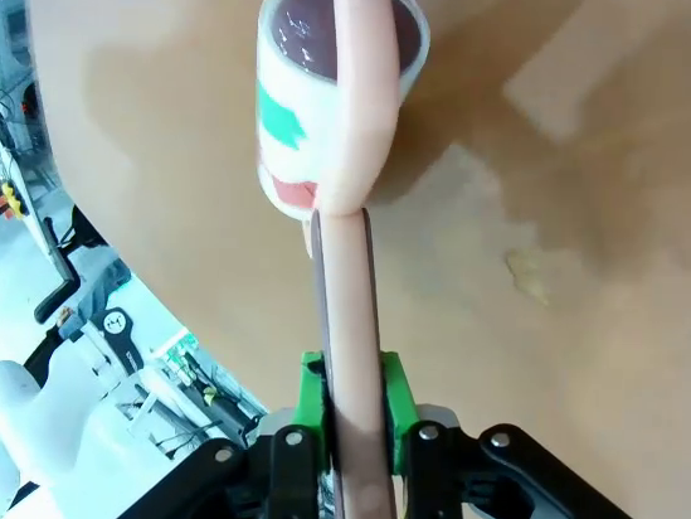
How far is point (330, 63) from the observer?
0.369ft

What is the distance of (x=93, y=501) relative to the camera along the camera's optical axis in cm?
191.4

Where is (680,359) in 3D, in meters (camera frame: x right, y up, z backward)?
(0.144, -0.042, -0.156)

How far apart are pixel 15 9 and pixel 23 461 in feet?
4.130

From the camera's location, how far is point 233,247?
0.345m

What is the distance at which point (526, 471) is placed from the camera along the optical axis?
0.091m

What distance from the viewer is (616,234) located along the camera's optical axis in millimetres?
153

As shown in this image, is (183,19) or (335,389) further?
(183,19)

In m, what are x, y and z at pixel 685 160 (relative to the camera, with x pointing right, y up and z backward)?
(0.114, 0.035, -0.121)

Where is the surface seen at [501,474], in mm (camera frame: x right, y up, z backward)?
(36, -50, -94)

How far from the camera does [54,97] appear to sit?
0.444m

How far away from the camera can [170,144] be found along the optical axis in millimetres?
327

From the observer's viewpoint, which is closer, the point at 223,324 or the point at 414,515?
the point at 414,515

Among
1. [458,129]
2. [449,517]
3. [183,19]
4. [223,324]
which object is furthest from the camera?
[223,324]

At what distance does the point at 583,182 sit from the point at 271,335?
291 mm

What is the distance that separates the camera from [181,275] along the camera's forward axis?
44.5 centimetres

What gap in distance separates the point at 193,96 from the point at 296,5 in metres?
0.188

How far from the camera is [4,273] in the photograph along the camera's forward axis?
7.369 ft

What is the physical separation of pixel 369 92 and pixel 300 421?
0.280 feet

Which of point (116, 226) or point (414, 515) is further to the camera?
point (116, 226)

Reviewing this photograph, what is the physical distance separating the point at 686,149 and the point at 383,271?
16.7cm

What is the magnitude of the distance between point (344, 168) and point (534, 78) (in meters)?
0.081

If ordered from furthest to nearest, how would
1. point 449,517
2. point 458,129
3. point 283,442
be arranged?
1. point 458,129
2. point 283,442
3. point 449,517
